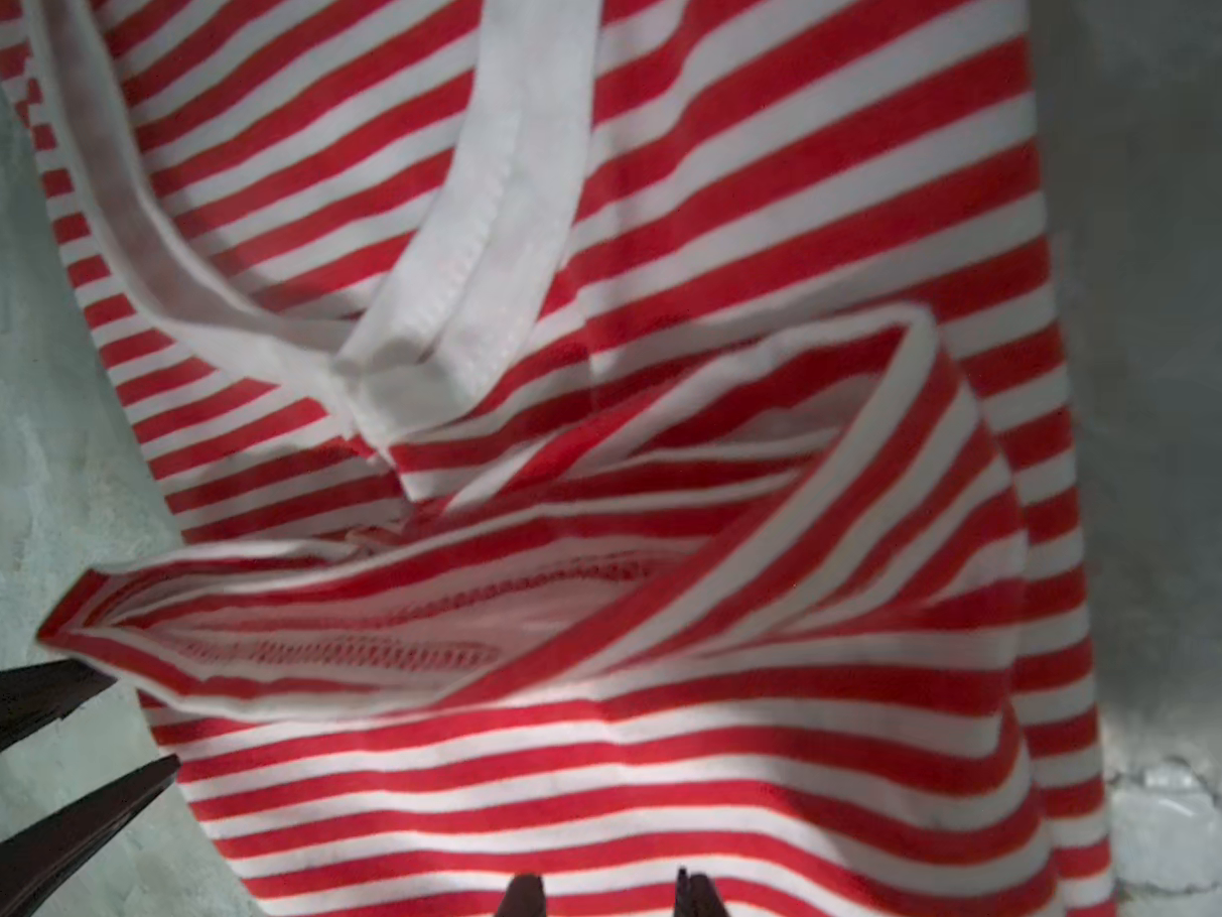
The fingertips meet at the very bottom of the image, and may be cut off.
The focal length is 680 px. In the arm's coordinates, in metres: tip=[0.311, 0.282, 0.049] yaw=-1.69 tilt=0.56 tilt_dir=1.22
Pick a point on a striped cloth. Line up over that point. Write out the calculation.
Striped cloth: pixel (655, 610)
Going straight down, the gripper lands at: (675, 789)
Offset right in the picture ~ 0.002 m
Offset up in the picture ~ 0.039 m
Picture right, in the arm's axes = (cos(yaw), sin(yaw)) = (cos(-1.69), sin(-1.69)) = (-0.119, -0.993)
Picture up, in the arm's axes = (-sin(yaw), cos(yaw)) = (0.993, -0.119)
Move = offset right * picture right + offset up * picture up = 0.002 * (-0.119, -0.993) + 0.039 * (0.993, -0.119) = (0.038, -0.007) m
New position = tip + move = (0.311, 0.282) + (0.038, -0.007) = (0.349, 0.275) m
Length of the move = sqrt(0.038**2 + (-0.007)**2) = 0.039 m
Lined up already (within 0.02 m)? 0.039 >= 0.02, so no
